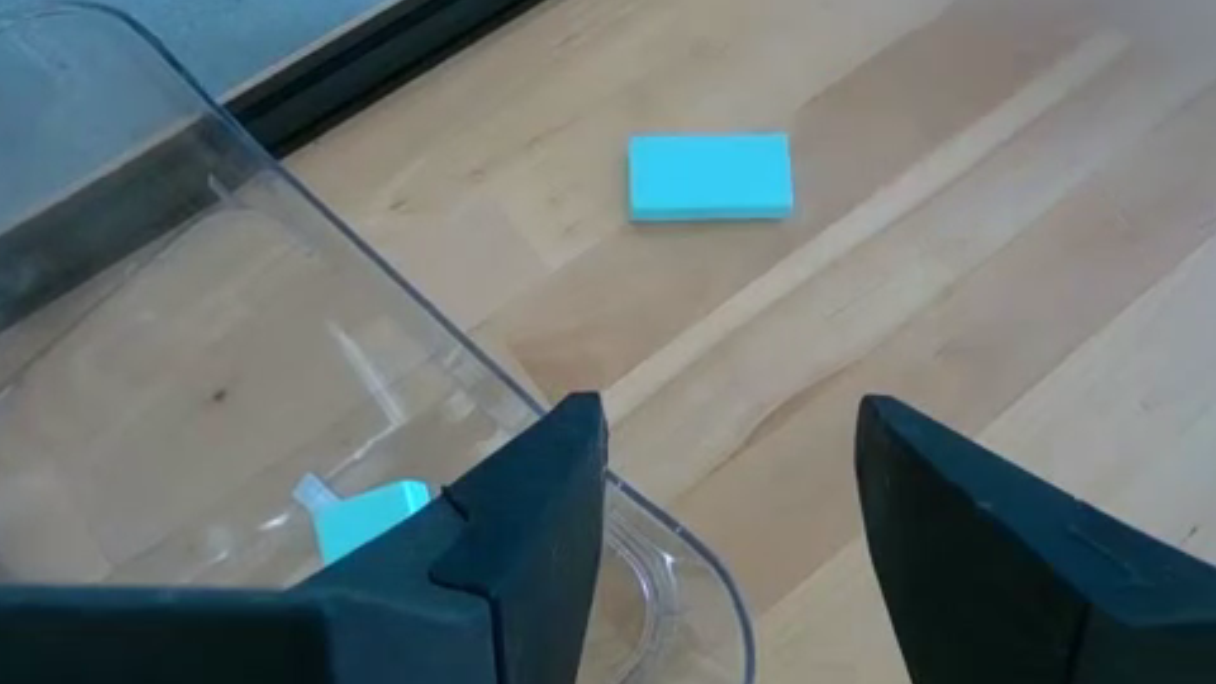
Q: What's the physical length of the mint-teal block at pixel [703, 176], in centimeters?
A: 6.2 centimeters
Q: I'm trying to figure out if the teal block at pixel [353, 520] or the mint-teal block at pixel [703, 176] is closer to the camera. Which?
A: the teal block
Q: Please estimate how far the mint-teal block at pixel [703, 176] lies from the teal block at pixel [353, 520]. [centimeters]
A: 17.2 centimeters
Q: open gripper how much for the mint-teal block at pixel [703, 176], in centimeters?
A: 3.3 centimeters
